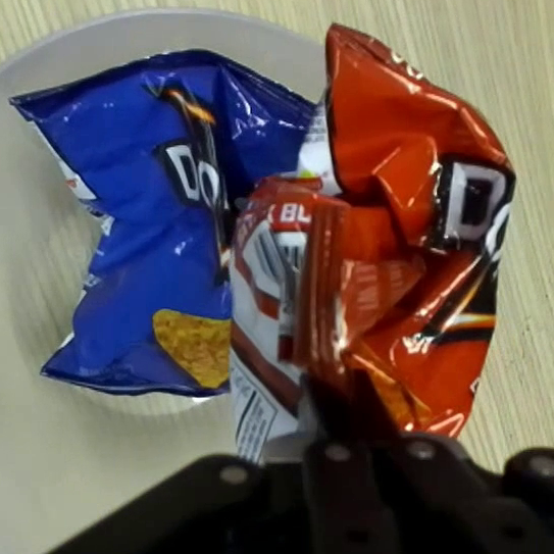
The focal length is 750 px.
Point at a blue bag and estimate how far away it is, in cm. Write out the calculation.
Position in the image: (174, 127)
Endpoints: (156, 56), (195, 394)
Span in pixels = sqrt((195 - 156)**2 + (394 - 56)**2) = 340 px
Physical span ~ 11.9 cm
Distance from the camera = focal length * physical span / span in pixels = 750 * 11.9 / 340 = 26.2 cm
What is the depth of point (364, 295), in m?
0.16
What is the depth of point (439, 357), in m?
0.16
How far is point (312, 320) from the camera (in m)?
0.15
